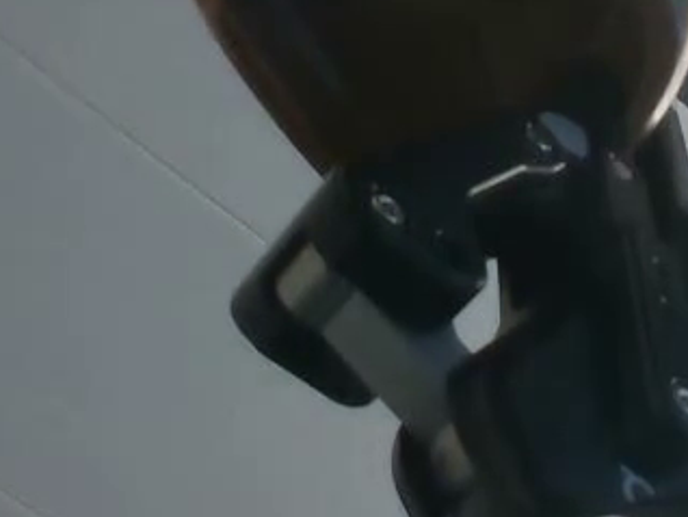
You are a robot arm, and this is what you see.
What's the camera's distance to the spot at 94,288?
1.34 m.
What's the camera's distance to the spot at 139,139?
1.30 m.
What's the camera's distance to the spot at 182,388?
1.38 m.
What's the camera's distance to the spot at 135,202?
1.32 m.
